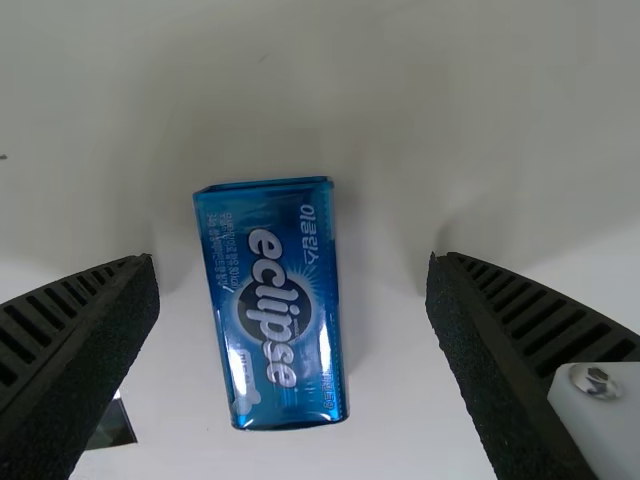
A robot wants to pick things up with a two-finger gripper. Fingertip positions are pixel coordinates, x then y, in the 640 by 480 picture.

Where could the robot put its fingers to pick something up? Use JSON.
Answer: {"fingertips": [[191, 306], [372, 291]]}

